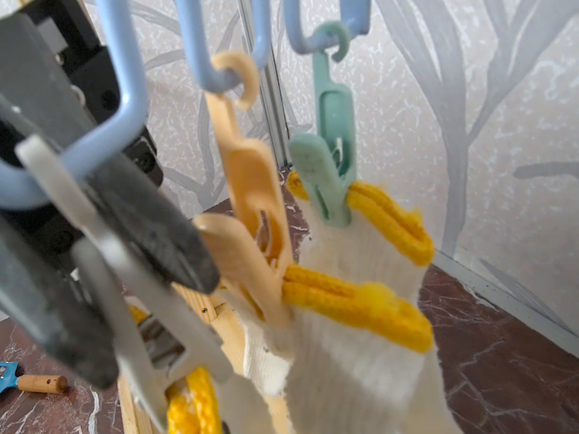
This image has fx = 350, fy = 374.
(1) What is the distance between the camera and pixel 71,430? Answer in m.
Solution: 0.381 metres.
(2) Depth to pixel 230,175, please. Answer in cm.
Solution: That's 8.6 centimetres.
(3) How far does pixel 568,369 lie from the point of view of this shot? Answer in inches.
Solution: Its depth is about 15.3 inches.
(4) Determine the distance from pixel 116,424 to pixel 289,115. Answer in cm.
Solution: 59.5 centimetres
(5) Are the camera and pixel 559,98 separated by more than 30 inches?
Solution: No
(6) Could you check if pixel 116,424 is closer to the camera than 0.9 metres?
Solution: Yes
